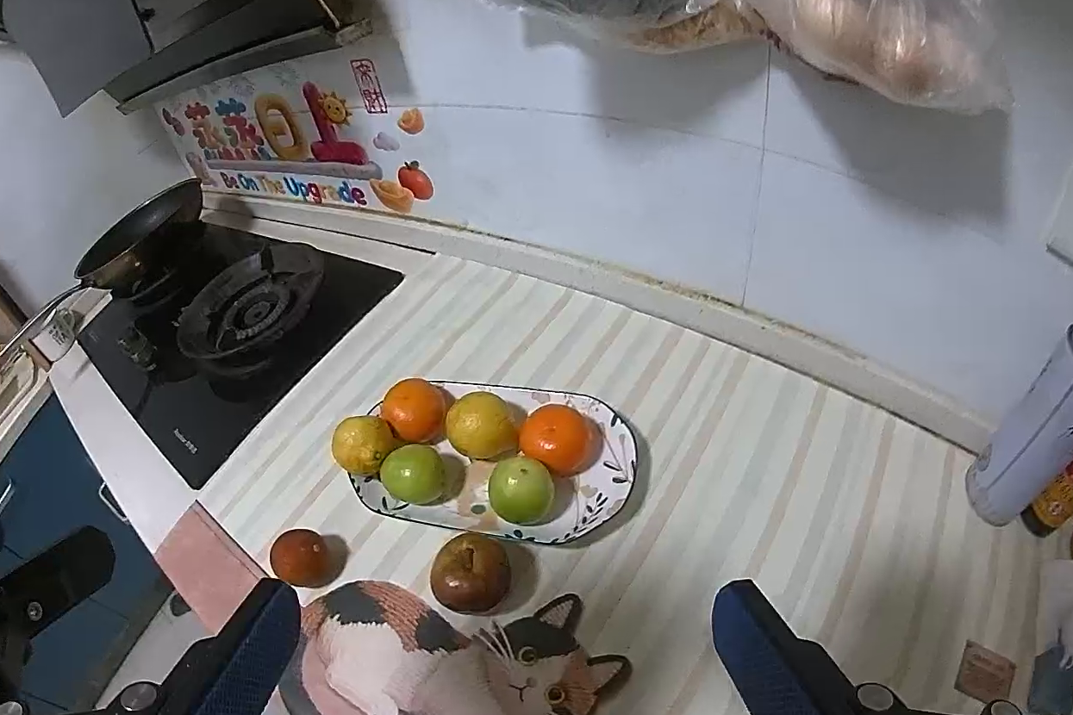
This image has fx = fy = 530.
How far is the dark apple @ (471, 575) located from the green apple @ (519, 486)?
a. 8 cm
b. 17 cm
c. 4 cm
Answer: a.
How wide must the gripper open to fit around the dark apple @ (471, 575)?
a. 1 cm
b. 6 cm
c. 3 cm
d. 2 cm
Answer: b.
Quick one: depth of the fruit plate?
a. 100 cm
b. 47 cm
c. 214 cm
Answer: b.
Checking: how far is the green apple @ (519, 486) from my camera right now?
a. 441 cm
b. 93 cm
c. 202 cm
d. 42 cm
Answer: d.
